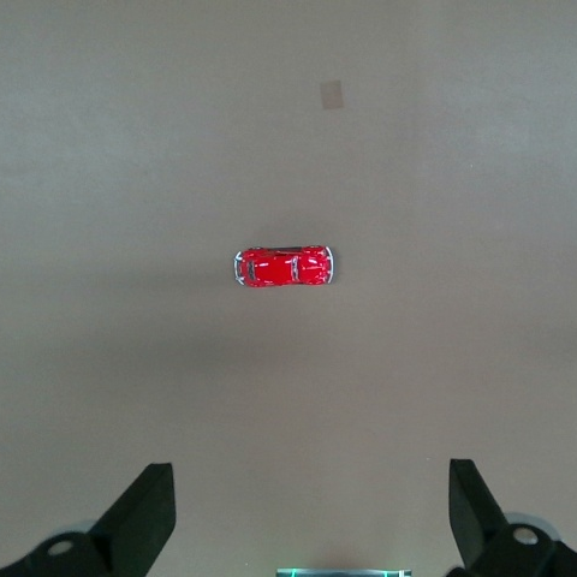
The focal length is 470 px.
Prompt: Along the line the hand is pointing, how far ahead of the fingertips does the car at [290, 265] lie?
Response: 37.8 centimetres

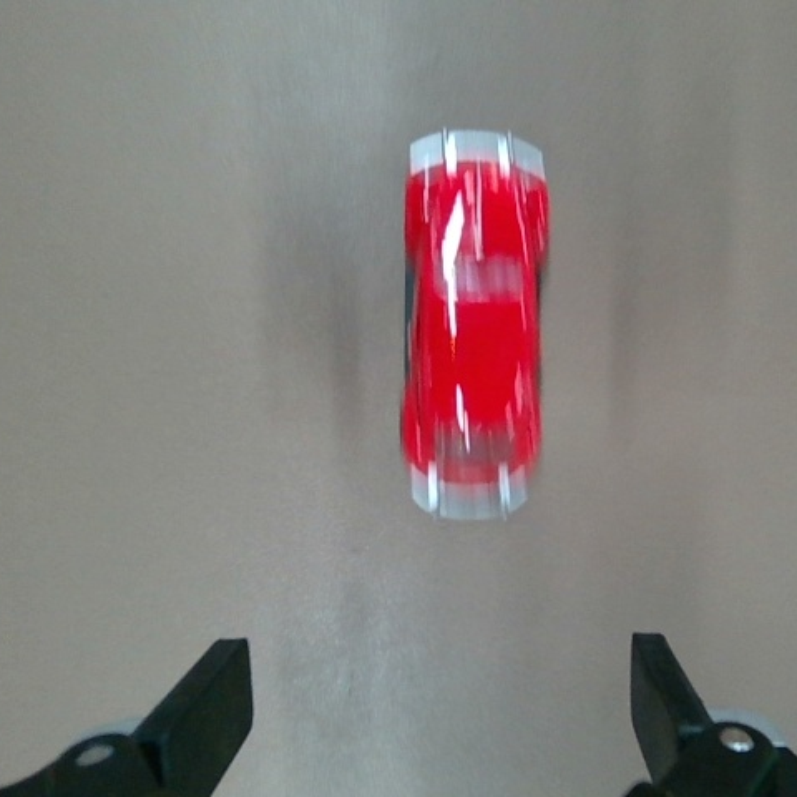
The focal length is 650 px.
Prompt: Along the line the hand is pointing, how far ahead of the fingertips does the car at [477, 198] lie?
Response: 2.4 centimetres

